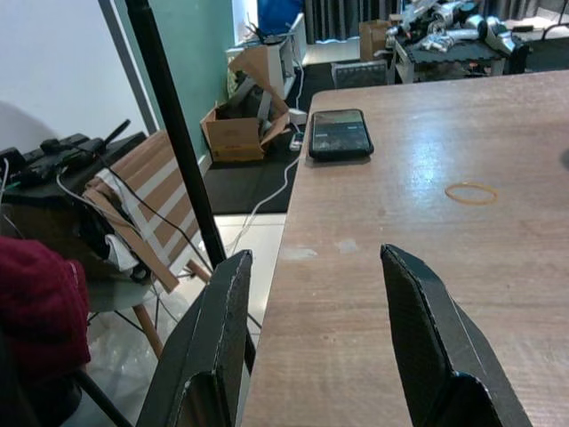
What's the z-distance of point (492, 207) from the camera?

32.6 cm.

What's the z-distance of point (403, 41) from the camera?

180.2 cm.

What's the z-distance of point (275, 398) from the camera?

20.7 cm.

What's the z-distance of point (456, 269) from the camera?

26.9 cm.

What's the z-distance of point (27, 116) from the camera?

87.5 cm.

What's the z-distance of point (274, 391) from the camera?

21.0 cm.

